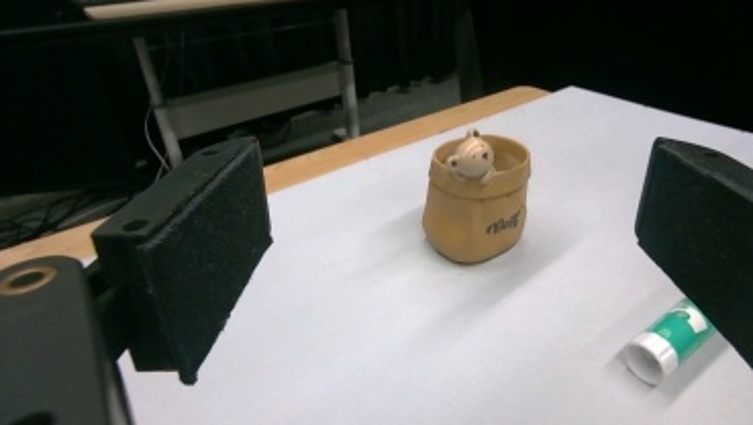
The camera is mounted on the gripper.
Would the tan bear-shaped cup near column 474, row 213 go between two walls 4 cm apart? Answer in JSON.
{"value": false}
